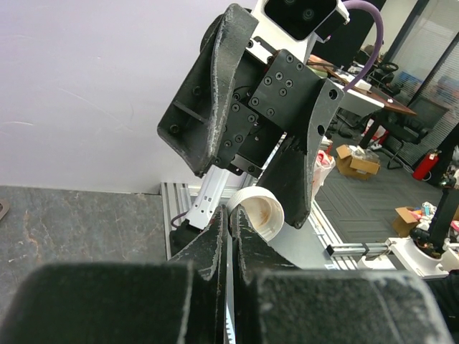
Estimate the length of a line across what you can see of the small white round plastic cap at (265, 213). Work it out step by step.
Physical size ≈ 3.2 cm
Edges: (236, 192), (282, 226)
Apparent size = √((282 − 236)² + (226 − 192)²) = 57 px
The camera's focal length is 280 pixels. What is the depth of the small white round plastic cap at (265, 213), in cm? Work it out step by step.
Depth = focal length × physical size ÷ apparent size = 280 × 3.2 ÷ 57 = 15.7 cm
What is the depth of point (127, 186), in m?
0.889
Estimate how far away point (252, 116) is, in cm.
21.3
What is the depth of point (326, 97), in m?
0.210
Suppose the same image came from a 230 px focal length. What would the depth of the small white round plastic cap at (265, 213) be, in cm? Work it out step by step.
Depth = focal length × physical size ÷ apparent size = 230 × 3.2 ÷ 57 = 12.9 cm
